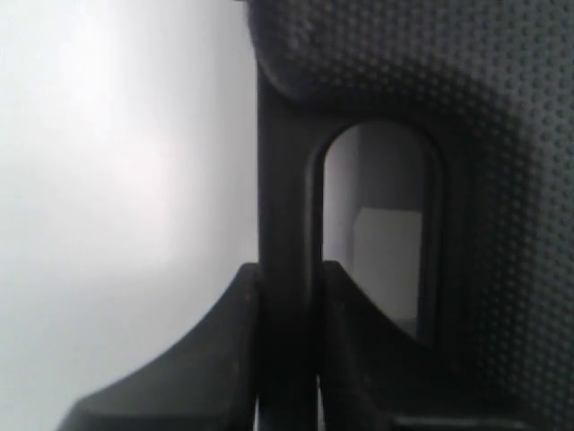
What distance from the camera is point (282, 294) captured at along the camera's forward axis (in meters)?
0.098

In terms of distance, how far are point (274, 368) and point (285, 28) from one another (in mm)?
72

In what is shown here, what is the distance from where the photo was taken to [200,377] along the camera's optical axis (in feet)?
0.208

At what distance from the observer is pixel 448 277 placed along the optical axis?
3.48 inches

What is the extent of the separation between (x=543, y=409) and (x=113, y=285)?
123 millimetres

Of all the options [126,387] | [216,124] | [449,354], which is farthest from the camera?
[216,124]

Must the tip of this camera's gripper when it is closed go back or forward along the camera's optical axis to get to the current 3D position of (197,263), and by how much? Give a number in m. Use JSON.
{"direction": "forward", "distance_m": 0.021}

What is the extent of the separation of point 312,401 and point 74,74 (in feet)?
0.377

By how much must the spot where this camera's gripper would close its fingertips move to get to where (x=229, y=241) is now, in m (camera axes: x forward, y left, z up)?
(0.018, 0.019, 0.017)

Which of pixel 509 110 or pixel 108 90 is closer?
pixel 509 110

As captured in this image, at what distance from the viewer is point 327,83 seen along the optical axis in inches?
3.04

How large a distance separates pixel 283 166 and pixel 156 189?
0.061m

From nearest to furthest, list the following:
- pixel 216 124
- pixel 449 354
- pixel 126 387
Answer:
pixel 126 387, pixel 449 354, pixel 216 124

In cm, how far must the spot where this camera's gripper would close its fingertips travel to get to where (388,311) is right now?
3.2

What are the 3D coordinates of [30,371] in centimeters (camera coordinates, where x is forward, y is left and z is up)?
(15.6, 8.9, -6.2)

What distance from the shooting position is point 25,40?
13.7 cm

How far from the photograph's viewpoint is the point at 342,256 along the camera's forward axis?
0.434ft

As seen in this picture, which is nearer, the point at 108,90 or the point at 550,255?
the point at 550,255

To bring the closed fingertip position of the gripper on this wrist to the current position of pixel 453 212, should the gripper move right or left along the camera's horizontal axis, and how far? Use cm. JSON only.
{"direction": "right", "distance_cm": 3.1}

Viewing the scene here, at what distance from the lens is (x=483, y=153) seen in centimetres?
7.7

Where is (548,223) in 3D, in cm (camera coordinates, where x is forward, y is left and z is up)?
(7.5, -4.4, -0.5)

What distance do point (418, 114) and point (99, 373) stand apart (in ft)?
0.449

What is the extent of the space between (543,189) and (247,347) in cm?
5.6

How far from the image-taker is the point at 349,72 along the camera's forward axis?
7.6 centimetres

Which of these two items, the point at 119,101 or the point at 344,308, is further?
the point at 119,101

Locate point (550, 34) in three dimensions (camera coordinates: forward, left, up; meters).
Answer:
(0.070, -0.042, 0.025)

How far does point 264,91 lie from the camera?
9.0 centimetres
